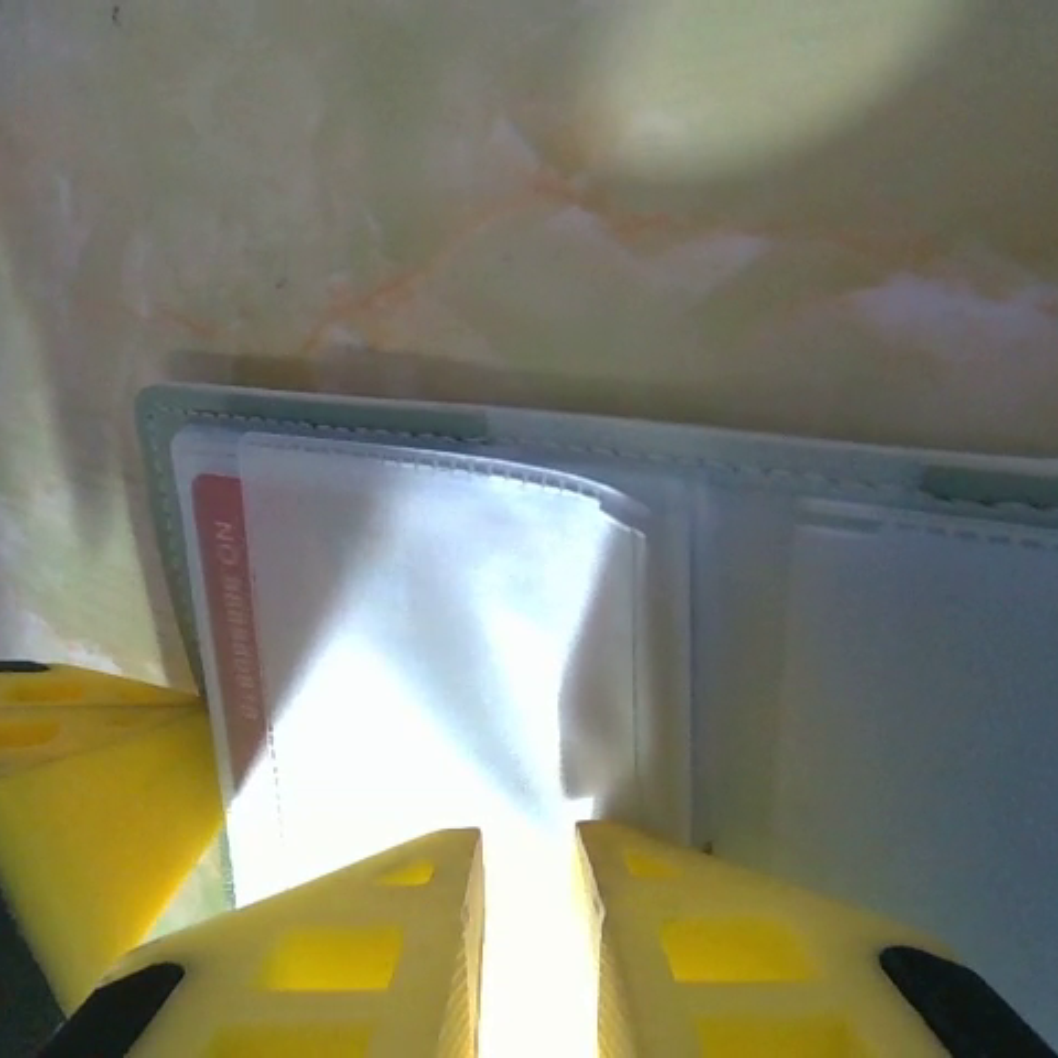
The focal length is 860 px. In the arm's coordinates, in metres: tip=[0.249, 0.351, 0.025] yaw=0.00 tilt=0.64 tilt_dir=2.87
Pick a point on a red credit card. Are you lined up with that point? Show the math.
Red credit card: at (217, 494)
Spot straight below the gripper: (573, 827)
Offset right in the image: about -0.052 m
Offset up in the image: about 0.035 m
Image right, in the arm's axes = (cos(yaw), sin(yaw)) = (cos(0.00), sin(0.00)) = (1.000, 0.000)
Image up, in the arm's axes = (-sin(yaw), cos(yaw)) = (0.000, 1.000)
Move = offset right * image right + offset up * image up = -0.052 * (1.000, 0.000) + 0.035 * (0.000, 1.000) = (-0.052, 0.035) m
Goal = tip + move = (0.249, 0.351) + (-0.052, 0.035) = (0.197, 0.386) m
Distance to move = sqrt((-0.052)^2 + 0.035^2) = 0.063 m
Lined up (within 0.02 m)? 0.063 >= 0.02, so no
